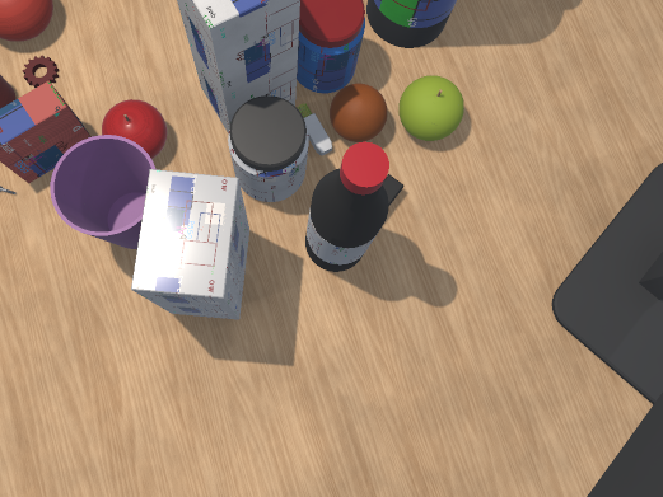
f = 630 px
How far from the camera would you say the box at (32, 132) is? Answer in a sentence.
From where the picture was taken, the box at (32, 132) is about 54.0 cm away.
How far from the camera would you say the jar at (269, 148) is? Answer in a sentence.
From where the picture was taken, the jar at (269, 148) is about 52.6 cm away.
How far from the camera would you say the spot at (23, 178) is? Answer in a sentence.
From where the picture was taken, the spot at (23, 178) is about 59.6 cm away.
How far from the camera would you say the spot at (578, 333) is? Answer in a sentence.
From where the picture was taken, the spot at (578, 333) is about 61.2 cm away.
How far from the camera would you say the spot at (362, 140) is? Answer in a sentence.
From where the picture was taken, the spot at (362, 140) is about 61.6 cm away.
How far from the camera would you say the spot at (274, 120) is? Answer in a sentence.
From where the picture was taken, the spot at (274, 120) is about 53.2 cm away.
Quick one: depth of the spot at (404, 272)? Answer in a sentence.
The image puts the spot at (404, 272) at a depth of 62.2 cm.
